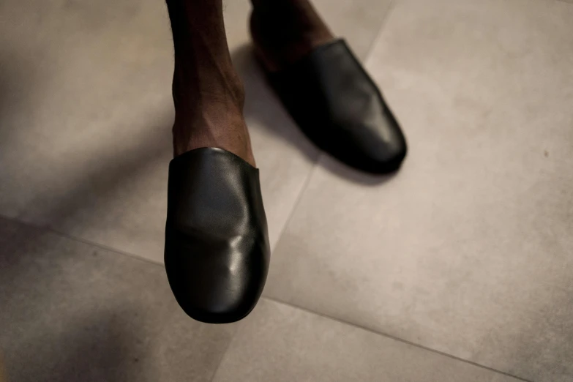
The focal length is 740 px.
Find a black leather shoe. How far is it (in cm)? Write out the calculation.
Pixel: (216, 236)
Endpoints: (210, 148), (220, 322)
Size in the image = sqrt((220 - 210)^2 + (322 - 148)^2) = 174 px
True size: about 17.0 cm
Depth = focal length * true size / size in the image = 740 * 17.0 / 174 = 72.3 cm
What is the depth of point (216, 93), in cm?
75.2
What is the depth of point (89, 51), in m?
0.951
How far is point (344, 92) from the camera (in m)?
0.846
